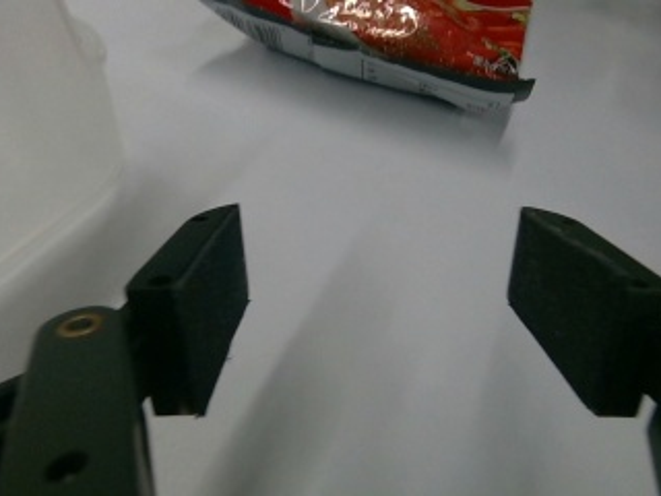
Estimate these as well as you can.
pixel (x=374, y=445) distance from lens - 13 centimeters
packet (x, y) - (x=376, y=36)
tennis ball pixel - Not in frame
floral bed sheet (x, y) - Not in frame
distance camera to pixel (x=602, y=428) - 14 centimeters
